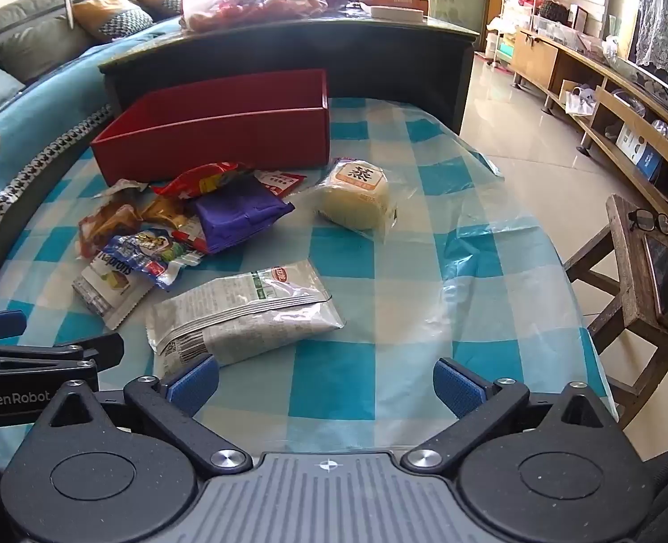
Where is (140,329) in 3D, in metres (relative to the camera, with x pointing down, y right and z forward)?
(0.045, -0.152, 0.228)

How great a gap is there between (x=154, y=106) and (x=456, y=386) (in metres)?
0.55

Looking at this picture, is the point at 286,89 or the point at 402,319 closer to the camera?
the point at 402,319

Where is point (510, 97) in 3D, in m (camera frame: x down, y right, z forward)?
(-0.907, 0.913, 1.382)

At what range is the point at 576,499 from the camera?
0.04 meters

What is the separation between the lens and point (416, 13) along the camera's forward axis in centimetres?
42.0

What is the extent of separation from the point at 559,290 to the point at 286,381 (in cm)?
21.9

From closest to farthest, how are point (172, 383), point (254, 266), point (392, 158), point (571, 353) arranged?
1. point (172, 383)
2. point (571, 353)
3. point (254, 266)
4. point (392, 158)

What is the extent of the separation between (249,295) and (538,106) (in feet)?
5.95

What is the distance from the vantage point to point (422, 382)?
205 millimetres

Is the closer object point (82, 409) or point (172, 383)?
point (82, 409)

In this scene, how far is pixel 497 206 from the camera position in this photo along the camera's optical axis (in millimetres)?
289

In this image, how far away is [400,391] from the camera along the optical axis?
0.20 metres

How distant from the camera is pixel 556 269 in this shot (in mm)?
231

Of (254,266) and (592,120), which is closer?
(254,266)

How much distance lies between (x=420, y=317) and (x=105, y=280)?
260mm

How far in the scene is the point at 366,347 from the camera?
225mm

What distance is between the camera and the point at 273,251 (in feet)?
0.91

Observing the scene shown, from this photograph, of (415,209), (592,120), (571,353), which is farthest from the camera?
(592,120)

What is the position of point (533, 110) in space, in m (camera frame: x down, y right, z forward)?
(-0.798, 0.984, 1.287)

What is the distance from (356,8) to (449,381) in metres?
0.88

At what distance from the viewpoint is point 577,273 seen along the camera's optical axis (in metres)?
0.48

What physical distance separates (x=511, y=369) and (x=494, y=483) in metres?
0.19
